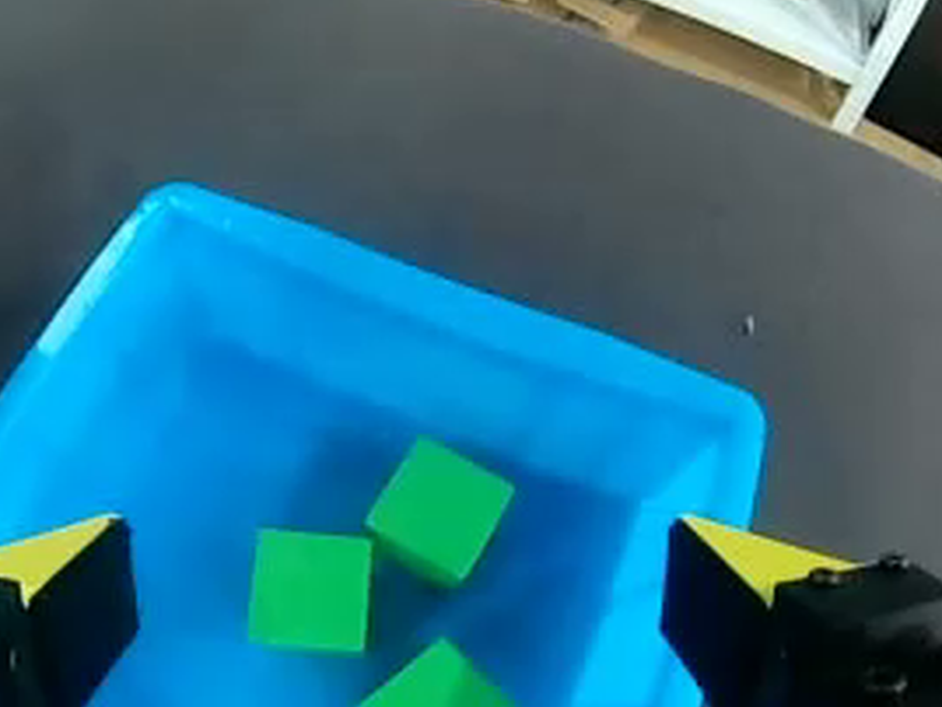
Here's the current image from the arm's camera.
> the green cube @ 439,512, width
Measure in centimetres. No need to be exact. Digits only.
3
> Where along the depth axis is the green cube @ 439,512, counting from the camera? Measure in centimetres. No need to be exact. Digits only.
18
